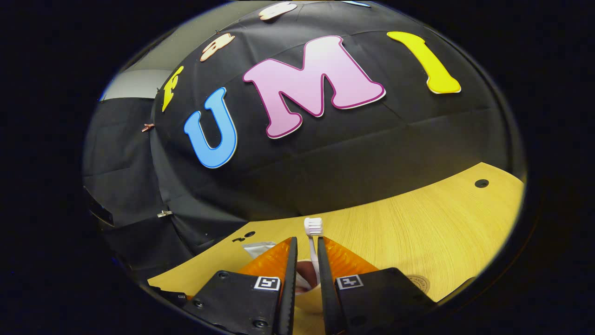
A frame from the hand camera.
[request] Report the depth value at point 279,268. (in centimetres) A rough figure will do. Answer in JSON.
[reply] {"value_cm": 9}
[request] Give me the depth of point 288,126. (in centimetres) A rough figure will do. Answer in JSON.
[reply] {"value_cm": 40}
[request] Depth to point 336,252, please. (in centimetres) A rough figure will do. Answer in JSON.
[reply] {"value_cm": 11}
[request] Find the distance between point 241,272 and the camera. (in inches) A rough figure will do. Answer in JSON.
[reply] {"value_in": 3}
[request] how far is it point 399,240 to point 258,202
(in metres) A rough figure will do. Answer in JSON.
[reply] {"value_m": 0.49}
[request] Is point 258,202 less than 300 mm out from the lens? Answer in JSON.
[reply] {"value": false}
